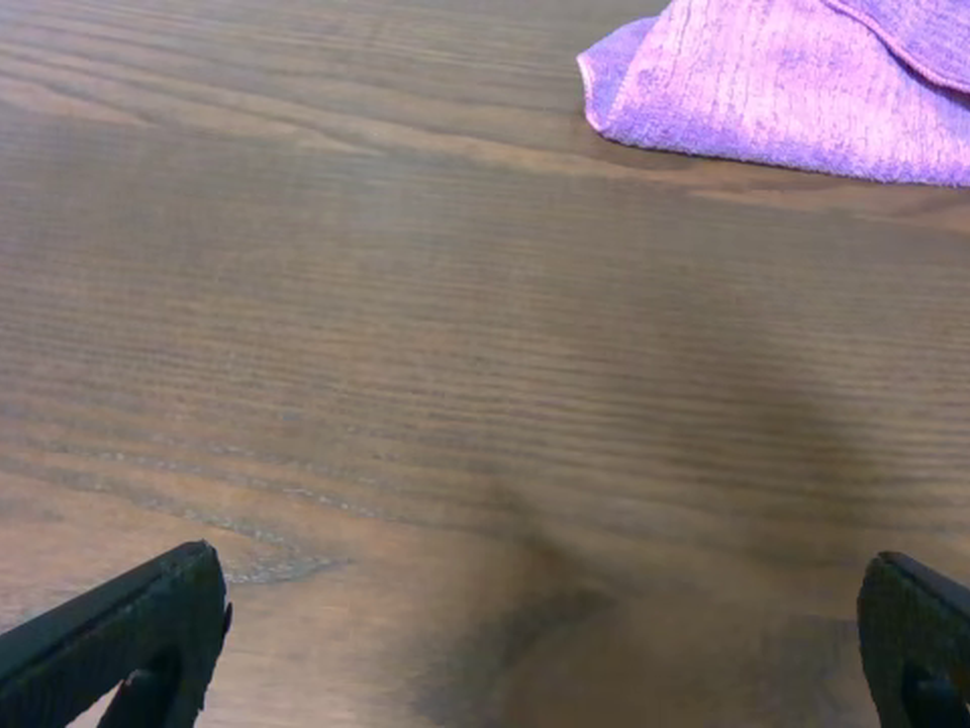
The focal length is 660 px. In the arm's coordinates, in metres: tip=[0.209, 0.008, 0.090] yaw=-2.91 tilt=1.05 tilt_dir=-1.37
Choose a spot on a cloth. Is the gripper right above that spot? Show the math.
Cloth: pixel (845, 92)
Going straight down, the gripper lands at: (515, 706)
Error right in the image: about 0.139 m
Error up in the image: about 0.238 m
Image right, in the arm's axes = (cos(yaw), sin(yaw)) = (cos(-2.91), sin(-2.91)) = (-0.973, -0.230)
Image up, in the arm's axes = (-sin(yaw), cos(yaw)) = (0.230, -0.973)
Move = error right * image right + error up * image up = 0.139 * (-0.973, -0.230) + 0.238 * (0.230, -0.973) = (-0.081, -0.264) m
New position = tip + move = (0.209, 0.008) + (-0.081, -0.264) = (0.128, -0.256) m
Length of the move = sqrt((-0.081)^2 + (-0.264)^2) = 0.276 m
Lined up (within 0.02 m)? 0.276 >= 0.02, so no
